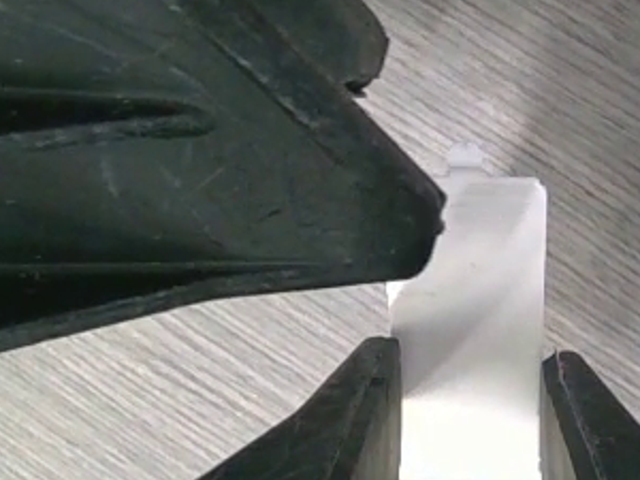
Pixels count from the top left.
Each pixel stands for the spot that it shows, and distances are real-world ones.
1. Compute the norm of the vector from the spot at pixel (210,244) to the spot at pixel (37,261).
~1.9 cm
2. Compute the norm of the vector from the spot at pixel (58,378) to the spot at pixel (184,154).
~16.7 cm
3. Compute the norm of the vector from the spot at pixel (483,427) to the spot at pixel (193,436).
~11.1 cm
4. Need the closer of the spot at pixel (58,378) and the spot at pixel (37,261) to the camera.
It looks like the spot at pixel (37,261) is nearer.
